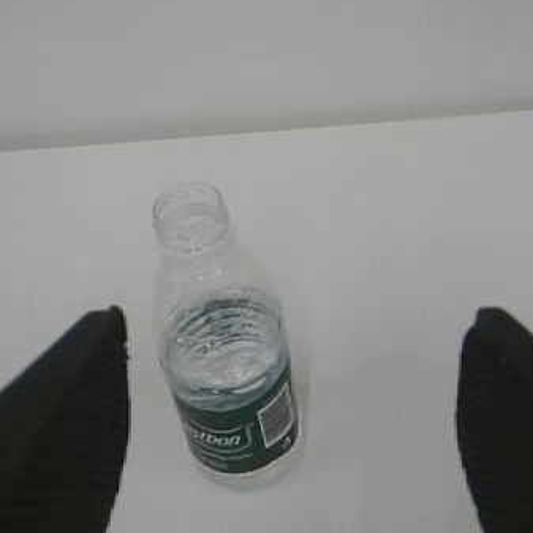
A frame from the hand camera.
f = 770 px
(1) For my lab report, what is the width of the bottle, in centimetres?
Solution: The bottle has a width of 5.5 centimetres.
